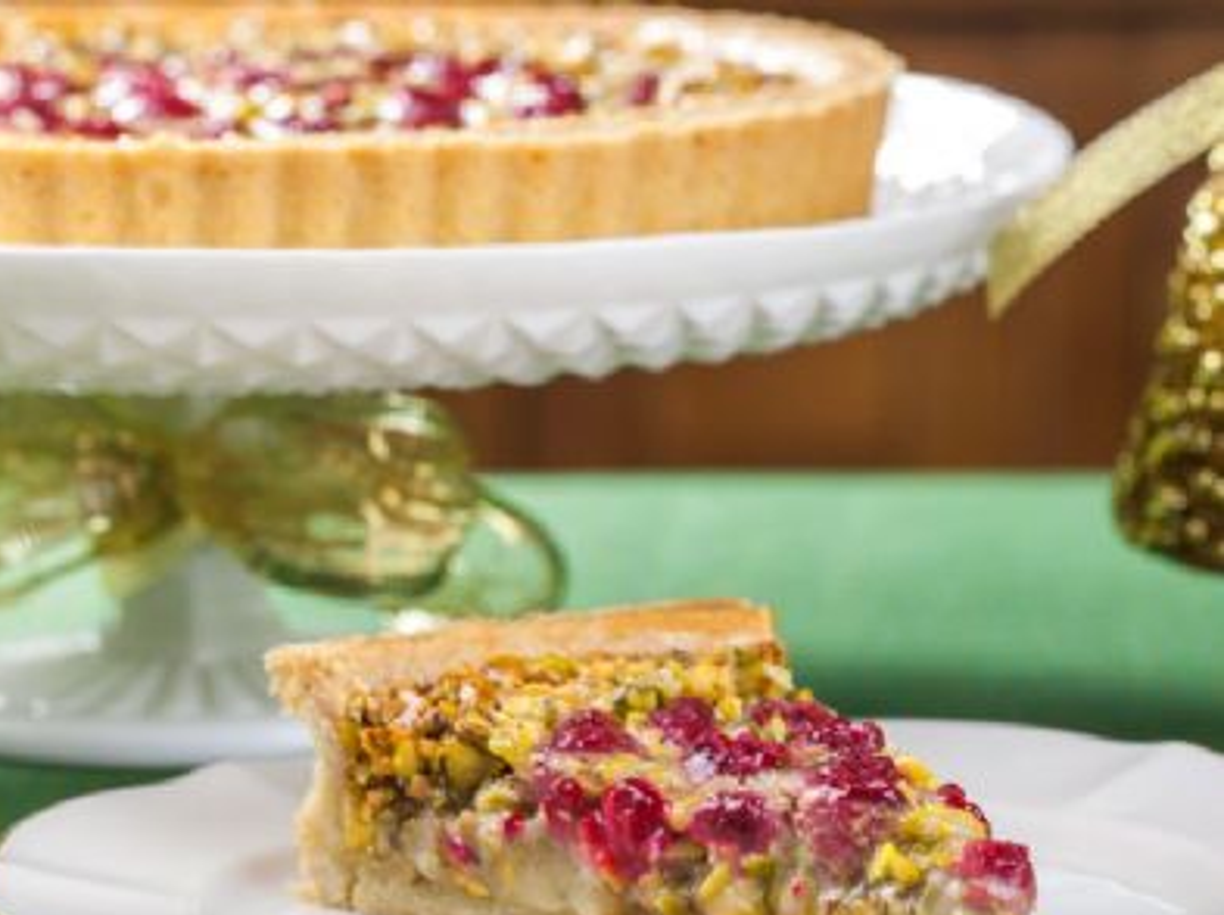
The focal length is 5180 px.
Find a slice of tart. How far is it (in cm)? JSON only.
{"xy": [643, 801], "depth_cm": 76.7}
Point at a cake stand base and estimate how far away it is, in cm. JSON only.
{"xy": [123, 683], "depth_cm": 96.4}
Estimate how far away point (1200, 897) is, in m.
0.78
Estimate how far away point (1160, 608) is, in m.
1.02
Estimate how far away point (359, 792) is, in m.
0.81
